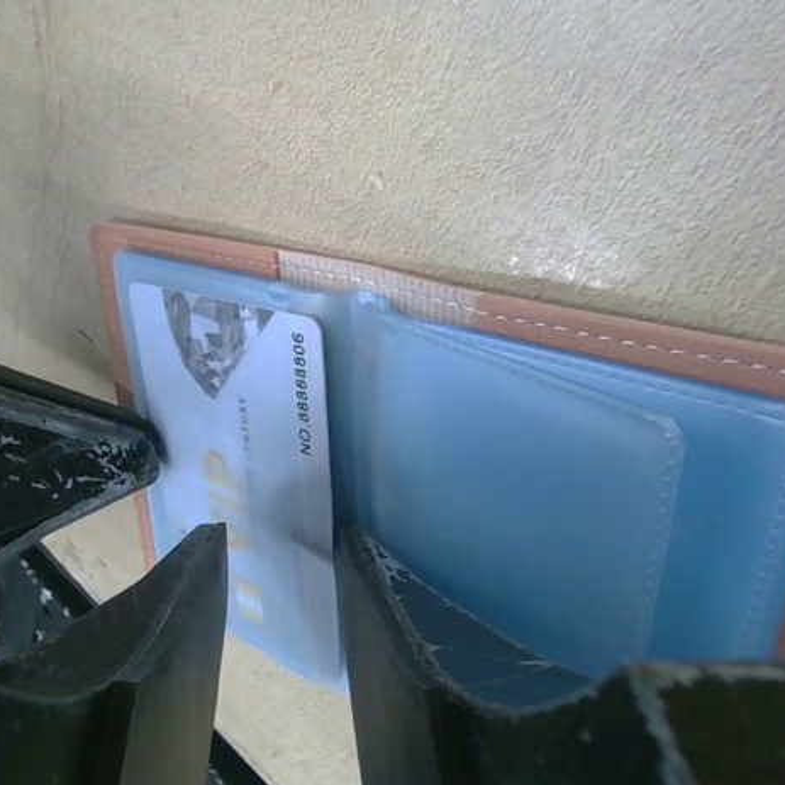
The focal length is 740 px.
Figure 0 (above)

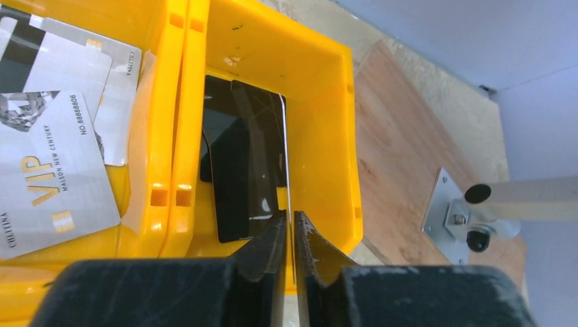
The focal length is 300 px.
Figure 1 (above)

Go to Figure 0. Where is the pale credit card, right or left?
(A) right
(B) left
B
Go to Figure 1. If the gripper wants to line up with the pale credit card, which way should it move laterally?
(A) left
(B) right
A
